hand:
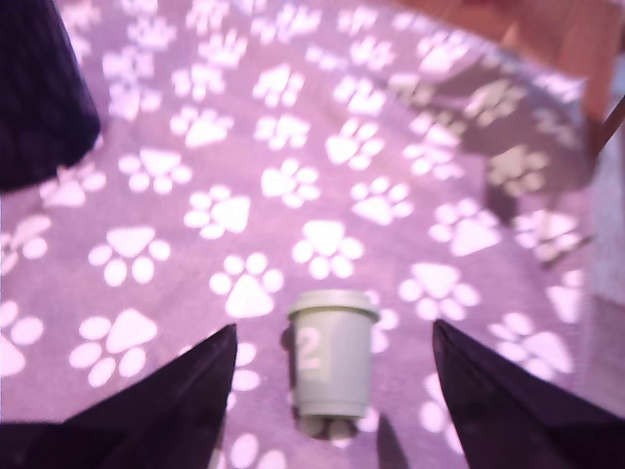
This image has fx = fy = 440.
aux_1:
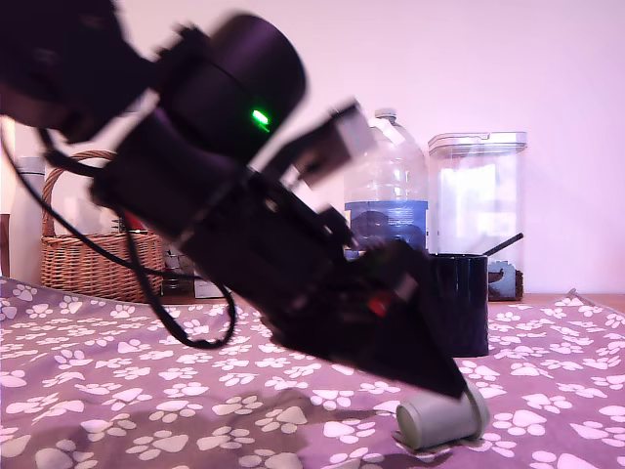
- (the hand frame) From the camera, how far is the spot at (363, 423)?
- 14.7cm
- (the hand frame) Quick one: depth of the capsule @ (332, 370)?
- 13.3cm
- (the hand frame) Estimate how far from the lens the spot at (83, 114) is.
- 17.9cm
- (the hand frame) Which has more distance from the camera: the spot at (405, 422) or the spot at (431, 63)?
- The spot at (431, 63)
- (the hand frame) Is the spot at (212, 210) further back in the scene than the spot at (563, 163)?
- No
